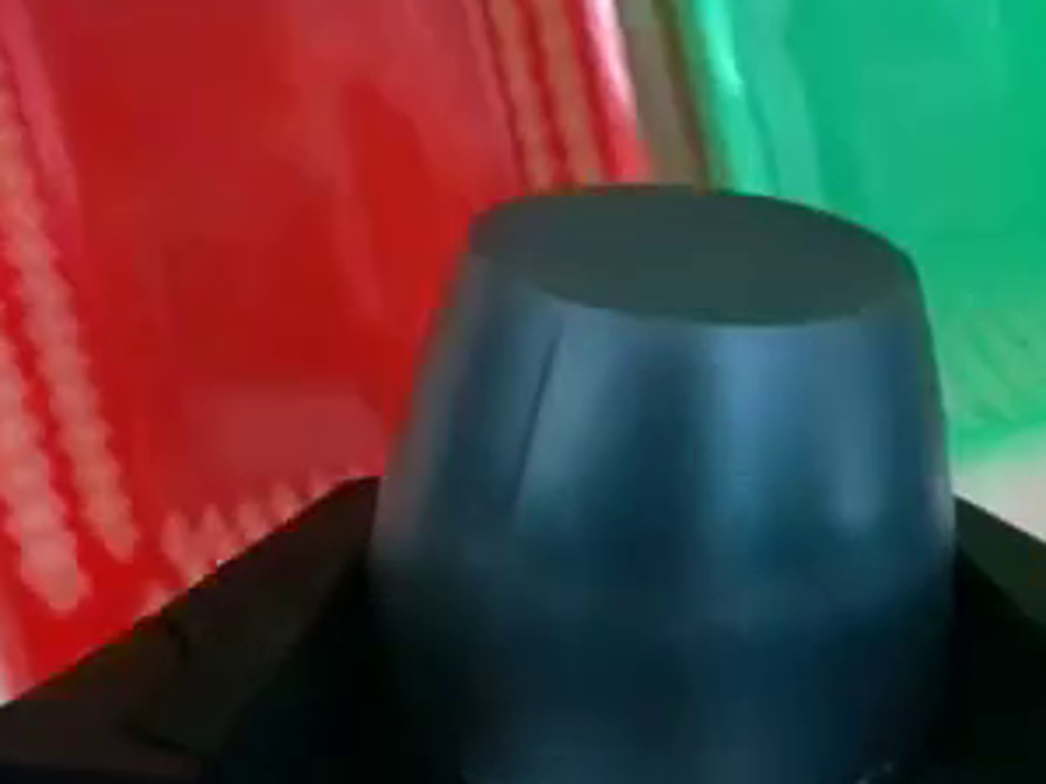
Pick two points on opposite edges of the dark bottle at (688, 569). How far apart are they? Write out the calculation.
True size ≈ 4.2 cm
Endpoints: (372, 566), (949, 573)
Size in pixels = √((949 - 372)² + (573 - 566)²) = 577 px
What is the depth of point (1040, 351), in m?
0.209
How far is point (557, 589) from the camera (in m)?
0.072
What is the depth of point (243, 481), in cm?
22.5
